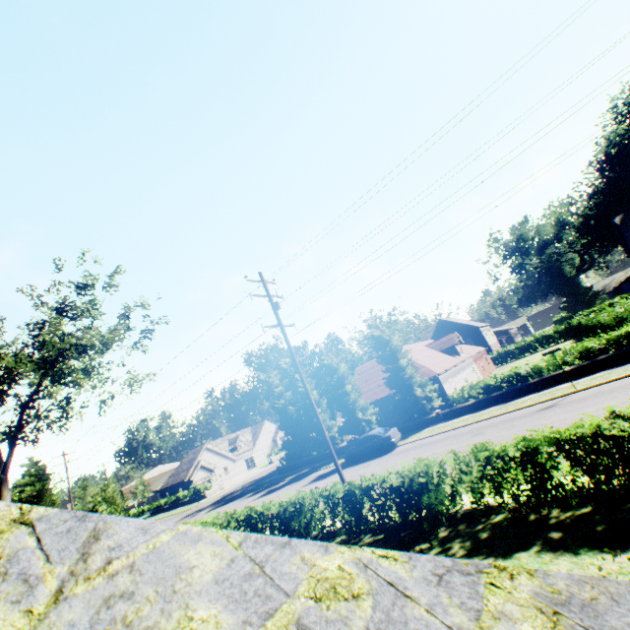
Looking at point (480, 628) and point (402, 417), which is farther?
point (402, 417)

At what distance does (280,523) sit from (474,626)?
49.0 feet

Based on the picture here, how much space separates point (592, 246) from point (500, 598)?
72978 mm

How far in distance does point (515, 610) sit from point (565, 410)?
61.7 feet

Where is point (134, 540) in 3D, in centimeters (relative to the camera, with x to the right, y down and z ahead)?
(-47, 58, 81)

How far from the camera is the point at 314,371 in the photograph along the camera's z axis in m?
40.9

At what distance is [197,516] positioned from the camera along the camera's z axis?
106ft

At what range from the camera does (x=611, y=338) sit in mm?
19625

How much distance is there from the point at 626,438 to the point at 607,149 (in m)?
62.8

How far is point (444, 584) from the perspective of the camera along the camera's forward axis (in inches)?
32.2

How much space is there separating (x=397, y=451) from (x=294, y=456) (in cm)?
1620

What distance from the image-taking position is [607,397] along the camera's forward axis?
47.5 feet

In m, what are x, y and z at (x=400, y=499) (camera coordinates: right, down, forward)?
(2.78, 6.03, 10.29)

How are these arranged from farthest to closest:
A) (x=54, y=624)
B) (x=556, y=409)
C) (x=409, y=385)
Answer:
1. (x=409, y=385)
2. (x=556, y=409)
3. (x=54, y=624)

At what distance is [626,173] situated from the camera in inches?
1704

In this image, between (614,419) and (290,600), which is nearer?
(290,600)

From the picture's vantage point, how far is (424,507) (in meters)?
9.66

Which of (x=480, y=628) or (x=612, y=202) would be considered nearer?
(x=480, y=628)

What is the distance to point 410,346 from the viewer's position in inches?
1586

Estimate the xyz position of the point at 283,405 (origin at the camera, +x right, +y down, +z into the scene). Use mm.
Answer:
(-3663, 10312, 36062)

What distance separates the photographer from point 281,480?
30.9 m

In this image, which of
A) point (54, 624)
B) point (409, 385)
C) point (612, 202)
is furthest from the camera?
point (612, 202)

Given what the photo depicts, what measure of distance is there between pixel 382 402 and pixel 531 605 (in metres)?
33.4
